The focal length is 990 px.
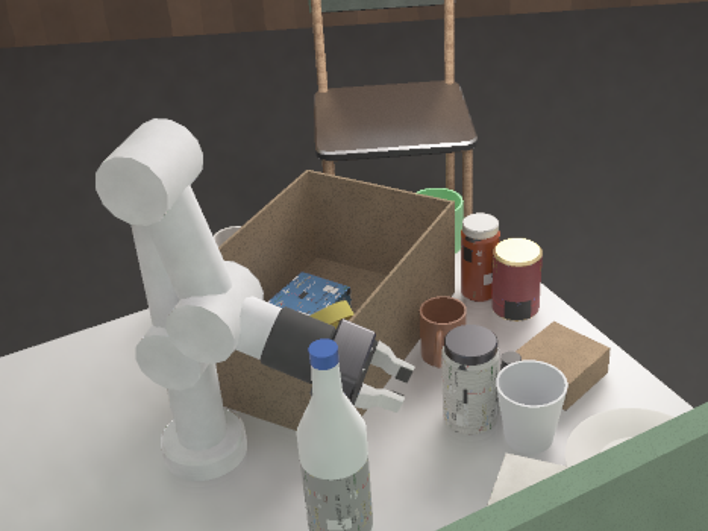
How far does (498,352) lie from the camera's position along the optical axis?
1.275m

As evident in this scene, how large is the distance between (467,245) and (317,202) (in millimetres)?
272

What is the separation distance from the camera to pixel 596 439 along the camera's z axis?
128.7cm

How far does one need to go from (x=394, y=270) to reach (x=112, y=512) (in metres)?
0.477

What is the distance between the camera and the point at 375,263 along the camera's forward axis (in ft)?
5.371

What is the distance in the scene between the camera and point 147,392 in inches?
56.61

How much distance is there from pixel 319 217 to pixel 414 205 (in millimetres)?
189

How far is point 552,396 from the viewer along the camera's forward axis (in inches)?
50.97

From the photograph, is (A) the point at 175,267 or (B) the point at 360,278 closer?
(A) the point at 175,267

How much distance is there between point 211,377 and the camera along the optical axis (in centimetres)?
123.8

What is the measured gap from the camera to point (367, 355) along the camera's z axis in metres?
1.145

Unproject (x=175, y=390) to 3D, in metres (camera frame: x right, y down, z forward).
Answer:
(-0.220, 0.154, 1.230)

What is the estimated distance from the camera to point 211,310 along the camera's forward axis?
1107mm

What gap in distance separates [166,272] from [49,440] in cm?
39.0

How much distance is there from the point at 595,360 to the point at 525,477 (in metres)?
0.275

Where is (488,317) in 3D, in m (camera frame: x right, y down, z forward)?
(0.210, 0.081, 1.531)

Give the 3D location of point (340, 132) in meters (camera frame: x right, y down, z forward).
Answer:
(-0.037, -0.365, 2.729)

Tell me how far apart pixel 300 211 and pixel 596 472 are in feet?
3.592

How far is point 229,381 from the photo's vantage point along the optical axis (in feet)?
4.477
